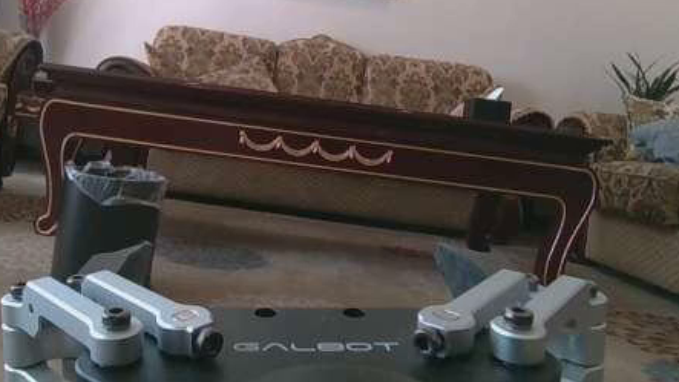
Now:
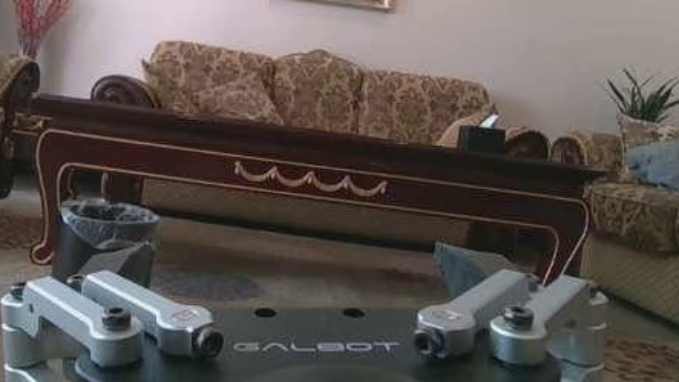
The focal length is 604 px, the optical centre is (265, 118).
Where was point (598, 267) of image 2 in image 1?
[604, 244]
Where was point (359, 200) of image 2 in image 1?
[365, 169]
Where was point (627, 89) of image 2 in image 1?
[632, 74]
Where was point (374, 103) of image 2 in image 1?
[378, 88]
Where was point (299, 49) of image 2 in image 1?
[302, 34]
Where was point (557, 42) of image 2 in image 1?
[560, 27]
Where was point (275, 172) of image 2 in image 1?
[280, 142]
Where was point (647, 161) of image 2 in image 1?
[653, 137]
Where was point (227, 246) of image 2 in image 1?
[231, 224]
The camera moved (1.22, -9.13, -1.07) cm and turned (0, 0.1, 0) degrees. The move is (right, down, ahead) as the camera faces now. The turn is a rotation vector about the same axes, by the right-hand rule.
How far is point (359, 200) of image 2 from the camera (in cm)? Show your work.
In image 1: (365, 169)
Lens distortion: small
Without the rotation = (365, 169) rotated by (0, -0.1, 0) degrees = (364, 169)
Shift in y = 169 - 200 = -31 px
Pixels from centre = 169 - 118 = 51 px
Depth = (focal length * move down - pixels from centre * move ahead) / shift = (604 * (-9.13) - 51 * (-1.07)) / (-31) = (-5514.52 - (-54.57)) / (-31) = -5459.95 / (-31) = 176.1 cm
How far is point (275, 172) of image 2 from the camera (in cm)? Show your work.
In image 1: (280, 142)
Lens distortion: small
Without the rotation = (280, 142) rotated by (0, -0.1, 0) degrees = (279, 142)
Shift in y = 142 - 172 = -30 px
Pixels from centre = 142 - 118 = 24 px
Depth = (focal length * move down - pixels from centre * move ahead) / shift = (604 * (-9.13) - 24 * (-1.07)) / (-30) = (-5514.52 - (-25.68)) / (-30) = -5488.84 / (-30) = 183.0 cm
